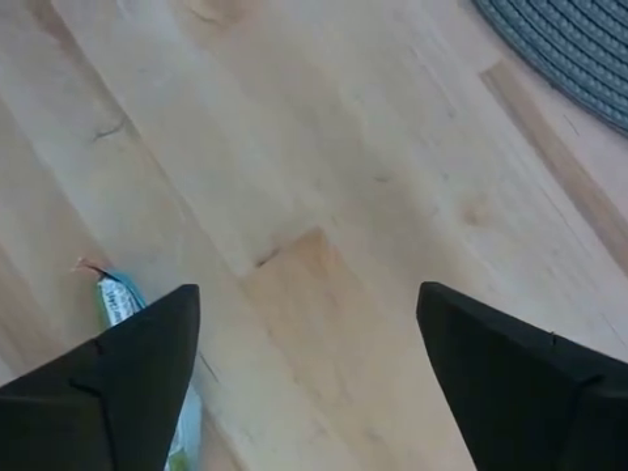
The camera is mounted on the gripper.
Has point (105,450) got more than 2.6 cm of space between it and the camera? Answer yes or no.
Yes.

From where the camera stands, is point (597,325) or point (111,406) closer?
Point (111,406).

what depth is point (113,49) at
Measure in centimeters.
18.9 cm.

Measure the straight-line distance from point (597,325) to point (113,49). Measure in centimeters.
24.0 cm.

distance camera point (271,298)
Measure in centimeters.
18.9 cm.

From where this photo was taken, how far away is point (263,441), in centimeters?
19.1 cm.

